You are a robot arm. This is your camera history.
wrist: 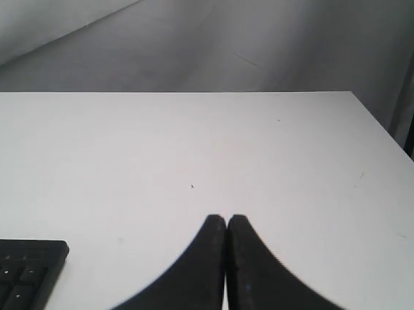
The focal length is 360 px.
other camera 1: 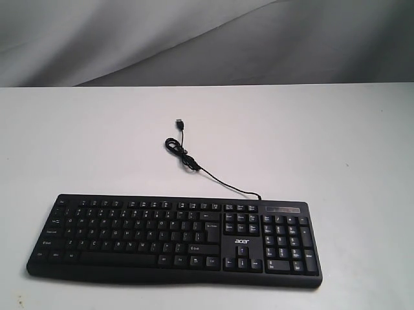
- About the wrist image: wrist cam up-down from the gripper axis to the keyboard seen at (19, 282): Down by 11.3 cm.
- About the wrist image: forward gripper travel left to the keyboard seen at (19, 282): 12.9 cm.
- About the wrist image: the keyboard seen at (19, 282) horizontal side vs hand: Left.
